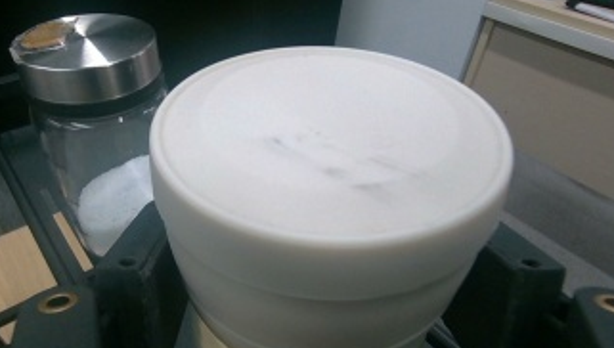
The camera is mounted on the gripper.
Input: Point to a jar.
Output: (326,222)
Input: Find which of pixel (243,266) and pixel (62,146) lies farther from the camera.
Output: pixel (62,146)
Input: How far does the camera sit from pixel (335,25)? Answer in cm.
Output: ~167.7 centimetres
